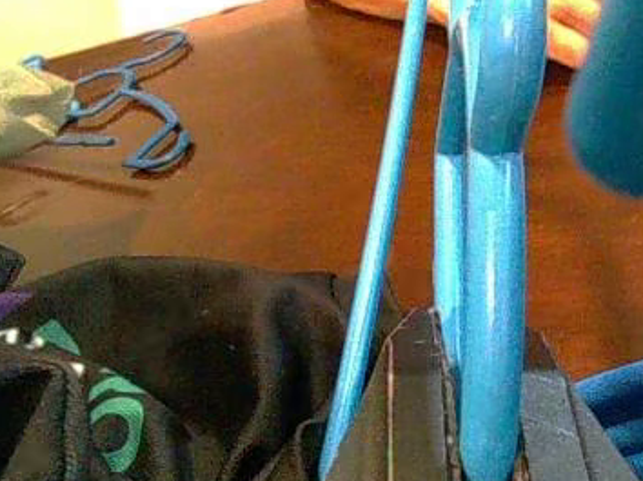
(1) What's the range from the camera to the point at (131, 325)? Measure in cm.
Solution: 25.1
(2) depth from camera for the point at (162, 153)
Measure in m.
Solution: 0.465
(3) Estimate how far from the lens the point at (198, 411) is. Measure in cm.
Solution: 22.8
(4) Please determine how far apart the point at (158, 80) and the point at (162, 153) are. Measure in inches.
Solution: 5.5
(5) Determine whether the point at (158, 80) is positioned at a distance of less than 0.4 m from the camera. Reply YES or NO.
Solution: NO
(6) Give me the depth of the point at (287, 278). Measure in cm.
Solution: 24.4
